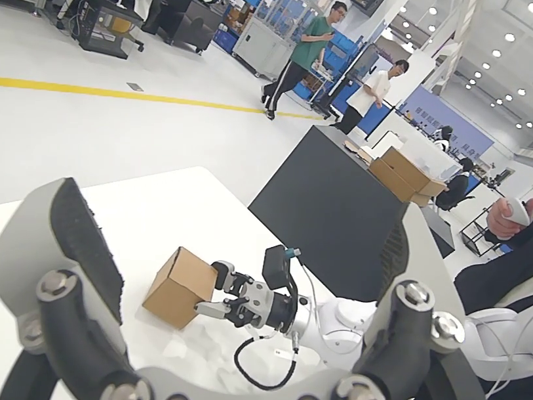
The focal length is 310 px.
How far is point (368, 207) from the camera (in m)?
1.27
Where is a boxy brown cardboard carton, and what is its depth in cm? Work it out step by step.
Location: (185, 281)
Edges: (161, 318), (202, 260)
Span in the image = √((202 - 161)² + (318 - 260)²) = 71 px
Actual span ≈ 11.5 cm
Depth = focal length × actual span / span in the image = 310 × 11.5 / 71 = 50.2 cm
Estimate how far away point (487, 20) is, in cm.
575.0
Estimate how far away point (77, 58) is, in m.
2.52
